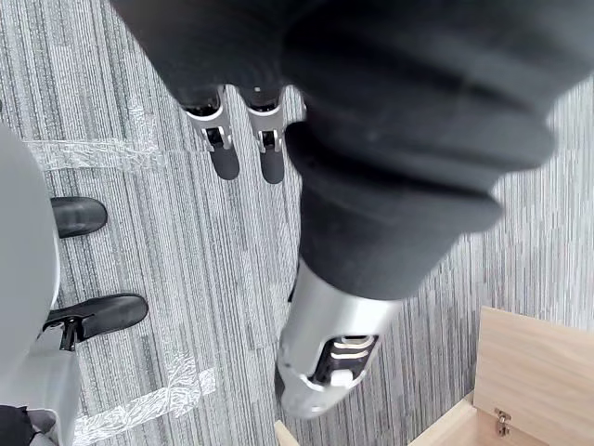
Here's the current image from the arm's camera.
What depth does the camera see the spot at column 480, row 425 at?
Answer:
Roughly 46.4 inches
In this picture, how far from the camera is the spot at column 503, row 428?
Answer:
Roughly 43.6 inches
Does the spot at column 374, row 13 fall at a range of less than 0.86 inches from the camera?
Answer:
No
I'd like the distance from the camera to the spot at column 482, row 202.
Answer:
Roughly 2.1 inches
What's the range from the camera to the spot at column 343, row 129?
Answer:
Roughly 1.9 inches
